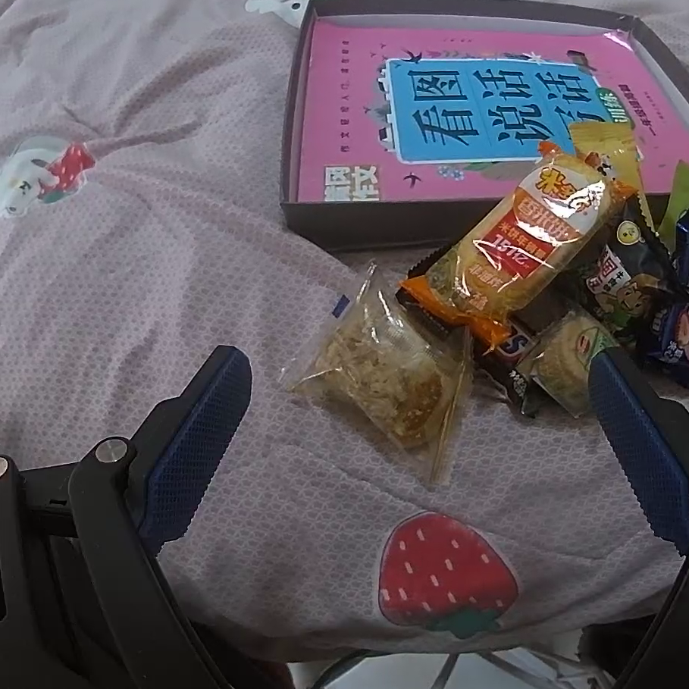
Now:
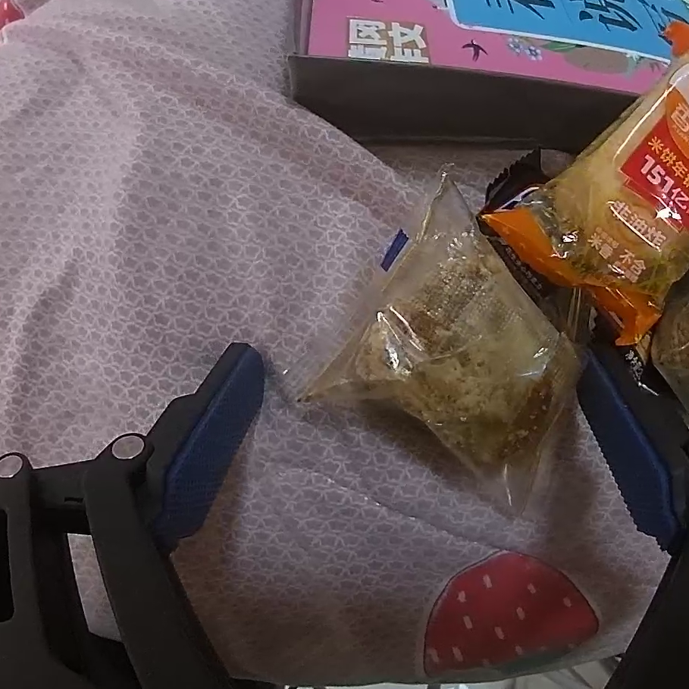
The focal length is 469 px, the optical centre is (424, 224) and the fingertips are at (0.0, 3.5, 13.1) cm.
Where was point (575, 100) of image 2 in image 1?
[479, 208]
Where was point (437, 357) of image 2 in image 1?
[358, 360]
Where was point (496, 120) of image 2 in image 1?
[417, 228]
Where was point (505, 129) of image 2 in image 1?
[429, 234]
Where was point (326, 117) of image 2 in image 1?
[307, 238]
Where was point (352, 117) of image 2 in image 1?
[326, 236]
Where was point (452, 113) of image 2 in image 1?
[387, 227]
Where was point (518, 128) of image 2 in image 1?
[438, 232]
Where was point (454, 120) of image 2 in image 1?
[390, 231]
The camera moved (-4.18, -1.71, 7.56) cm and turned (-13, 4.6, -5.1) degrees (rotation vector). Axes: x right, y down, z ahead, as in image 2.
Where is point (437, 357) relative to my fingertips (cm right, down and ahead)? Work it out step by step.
In image 1: (358, 360)
Lens distortion: small
Corrected for the turn = (358, 360) rotated by (13, -4.6, 5.1) degrees = (315, 243)
Disparity in x = 315 - 437 = -122 px
Pixels from centre = 315 - 424 = -109 px
Depth = (focal length · move right - pixels from centre · move ahead) / disparity = (469 · (-4.18) - (-109) · 7.56) / (-122) = (-1960.42 - (-824.04)) / (-122) = -1136.38 / (-122) = 9.3 cm
Right of the camera = (x - centre x) · depth / focal length = (437 - 424) · 9.3 / 469 = 0.3 cm
Down from the camera = (y - centre y) · depth / focal length = (357 - 224) · 9.3 / 469 = 2.6 cm
Offset = (right, down, depth) - fingertips = (0.3, 2.6, 9.3) - (0.0, 3.5, 13.1) = (0.3, -0.9, -3.8) cm
Is that point where the fingertips would close? maybe
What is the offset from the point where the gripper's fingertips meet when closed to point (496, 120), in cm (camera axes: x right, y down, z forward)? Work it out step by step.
In image 1: (417, 228)
Lens distortion: small
Corrected for the turn = (417, 228) rotated by (13, -4.6, 5.1) degrees = (383, 117)
Disparity in x = 383 - 496 = -113 px
Pixels from centre = 383 - 424 = -41 px
Depth = (focal length · move right - pixels from centre · move ahead) / disparity = (469 · (-4.18) - (-41) · 7.56) / (-113) = (-1960.42 - (-309.96)) / (-113) = -1650.46 / (-113) = 14.6 cm
Right of the camera = (x - centre x) · depth / focal length = (496 - 424) · 14.6 / 469 = 2.2 cm
Down from the camera = (y - centre y) · depth / focal length = (120 - 224) · 14.6 / 469 = -3.2 cm
Offset = (right, down, depth) - fingertips = (2.2, -3.2, 14.6) - (0.0, 3.5, 13.1) = (2.2, -6.7, 1.5) cm
Is that point where the fingertips would close? no
